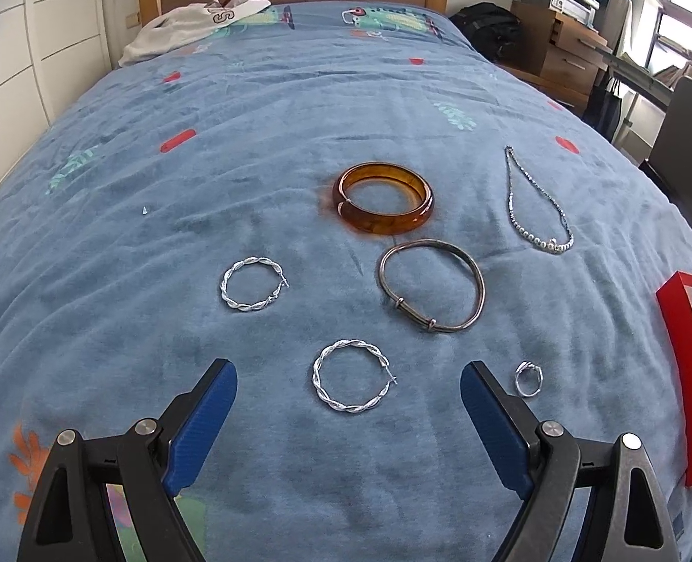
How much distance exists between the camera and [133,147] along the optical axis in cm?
28.4

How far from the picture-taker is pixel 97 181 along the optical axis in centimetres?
24.5

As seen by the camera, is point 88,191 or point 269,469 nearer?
point 269,469

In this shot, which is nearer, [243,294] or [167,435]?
[167,435]

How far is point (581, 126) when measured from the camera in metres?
0.473

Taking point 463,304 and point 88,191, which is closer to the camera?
point 463,304

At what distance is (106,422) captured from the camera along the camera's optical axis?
121 mm

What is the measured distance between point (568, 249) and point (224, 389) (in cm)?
26.3

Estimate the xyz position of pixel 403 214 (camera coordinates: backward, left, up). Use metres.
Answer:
(-0.209, -0.040, 0.045)

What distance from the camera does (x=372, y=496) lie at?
0.387ft

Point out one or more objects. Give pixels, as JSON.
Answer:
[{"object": "amber bangle", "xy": [382, 206]}, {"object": "small ring", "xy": [528, 378]}, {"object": "white garment", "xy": [189, 29]}, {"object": "thin metal bangle", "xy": [432, 293]}, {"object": "bead necklace", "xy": [536, 206]}]

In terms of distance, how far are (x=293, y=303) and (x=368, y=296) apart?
0.141 feet

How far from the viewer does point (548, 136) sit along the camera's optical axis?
1.228ft

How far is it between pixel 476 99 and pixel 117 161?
533mm

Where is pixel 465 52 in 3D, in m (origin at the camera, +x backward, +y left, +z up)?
(-0.784, -0.403, 0.766)

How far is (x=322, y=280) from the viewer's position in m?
0.184

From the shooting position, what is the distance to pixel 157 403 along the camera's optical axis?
132mm

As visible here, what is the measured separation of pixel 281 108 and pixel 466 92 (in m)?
0.333
